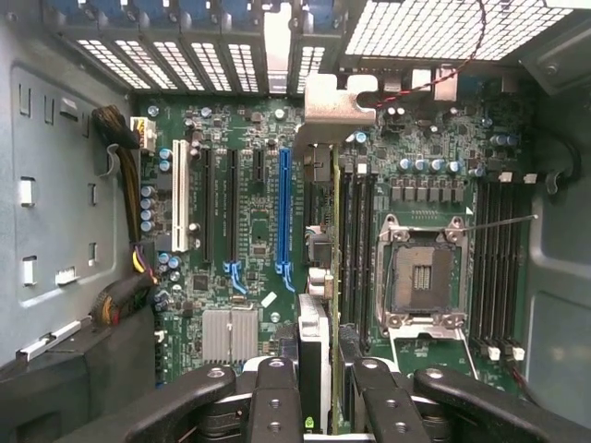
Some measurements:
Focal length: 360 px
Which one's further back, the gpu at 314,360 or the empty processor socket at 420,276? empty processor socket
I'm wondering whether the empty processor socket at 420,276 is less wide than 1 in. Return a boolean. False
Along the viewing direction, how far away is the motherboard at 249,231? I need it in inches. 11.6
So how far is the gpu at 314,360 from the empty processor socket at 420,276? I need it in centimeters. 19.2
